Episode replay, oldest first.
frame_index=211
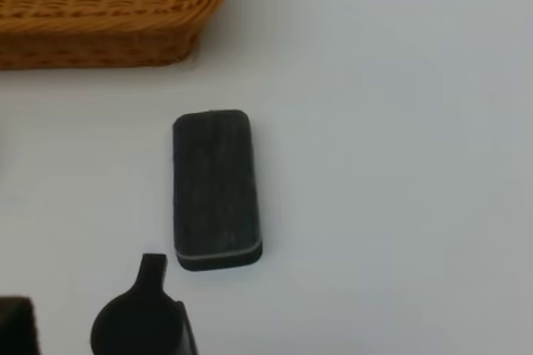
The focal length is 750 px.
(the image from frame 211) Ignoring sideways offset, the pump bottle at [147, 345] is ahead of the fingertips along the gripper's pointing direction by 0.108 meters.
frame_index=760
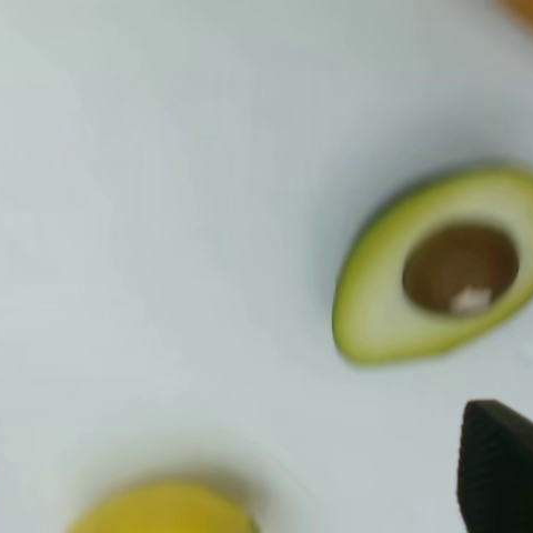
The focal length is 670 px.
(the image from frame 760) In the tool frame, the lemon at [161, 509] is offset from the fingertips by 0.019 meters left, 0.116 meters down and 0.113 meters forward.
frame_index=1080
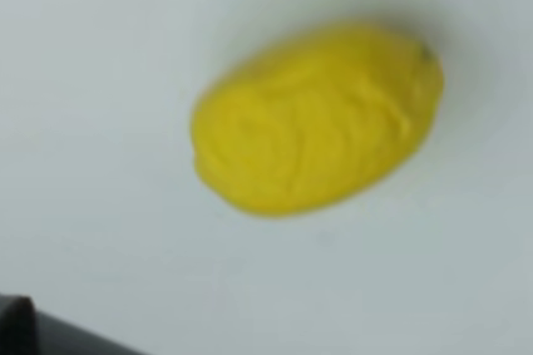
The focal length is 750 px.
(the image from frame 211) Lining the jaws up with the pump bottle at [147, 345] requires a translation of 0.048 meters left and 0.086 meters down.
